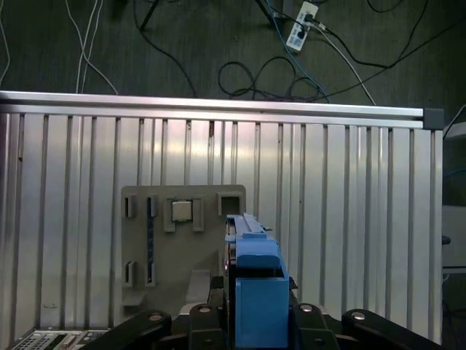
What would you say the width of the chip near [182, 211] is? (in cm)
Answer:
3.2 cm
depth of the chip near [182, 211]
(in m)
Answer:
0.476 m
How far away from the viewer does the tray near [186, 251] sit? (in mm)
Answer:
482 mm
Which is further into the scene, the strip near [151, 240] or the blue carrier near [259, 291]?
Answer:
The strip
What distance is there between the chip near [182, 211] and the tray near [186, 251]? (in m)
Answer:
0.069 m
